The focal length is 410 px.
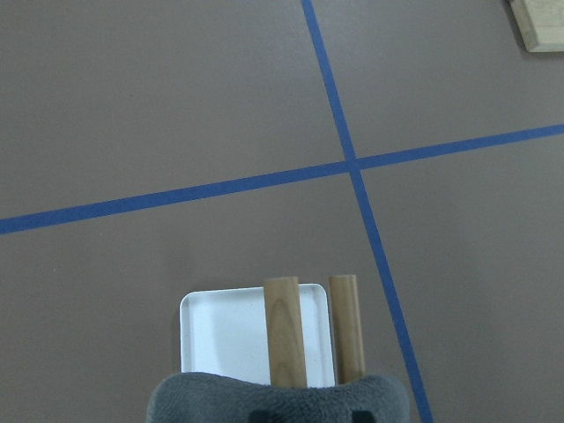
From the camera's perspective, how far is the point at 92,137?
290 mm

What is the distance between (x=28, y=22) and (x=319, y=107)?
226 millimetres

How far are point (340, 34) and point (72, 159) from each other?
0.813 ft

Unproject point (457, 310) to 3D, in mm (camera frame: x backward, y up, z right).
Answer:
(-342, -81, 146)

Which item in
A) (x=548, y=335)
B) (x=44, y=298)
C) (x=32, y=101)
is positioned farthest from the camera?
(x=548, y=335)

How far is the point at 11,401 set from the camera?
245 mm

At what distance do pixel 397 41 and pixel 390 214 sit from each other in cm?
16.8

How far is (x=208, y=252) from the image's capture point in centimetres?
29.6

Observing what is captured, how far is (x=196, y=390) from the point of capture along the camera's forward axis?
0.160 m

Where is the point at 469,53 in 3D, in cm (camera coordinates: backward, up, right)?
(-40.7, 16.0, 18.6)

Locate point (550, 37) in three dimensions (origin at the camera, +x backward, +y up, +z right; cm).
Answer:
(-42.3, 18.4, 27.8)

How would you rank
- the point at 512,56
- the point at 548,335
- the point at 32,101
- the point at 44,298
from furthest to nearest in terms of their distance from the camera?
the point at 512,56 → the point at 548,335 → the point at 32,101 → the point at 44,298

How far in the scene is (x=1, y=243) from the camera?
261mm

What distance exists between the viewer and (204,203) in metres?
0.302

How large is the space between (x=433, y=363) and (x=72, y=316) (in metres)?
0.268

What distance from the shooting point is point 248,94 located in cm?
33.1

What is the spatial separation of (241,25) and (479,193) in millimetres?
257

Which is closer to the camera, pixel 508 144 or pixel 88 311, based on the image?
pixel 88 311

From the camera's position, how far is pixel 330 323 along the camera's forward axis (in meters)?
0.308

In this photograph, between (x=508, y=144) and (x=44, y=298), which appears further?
(x=508, y=144)

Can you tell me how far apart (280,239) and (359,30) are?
21.0cm

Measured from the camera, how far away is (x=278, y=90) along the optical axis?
1.112 ft

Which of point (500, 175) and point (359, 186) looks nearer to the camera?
point (359, 186)
